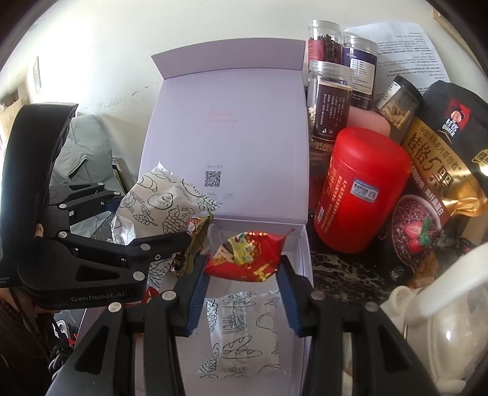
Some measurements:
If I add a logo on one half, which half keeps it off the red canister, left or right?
Left.
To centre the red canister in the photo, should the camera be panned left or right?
Right.
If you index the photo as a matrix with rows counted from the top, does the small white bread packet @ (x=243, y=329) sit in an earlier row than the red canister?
No.
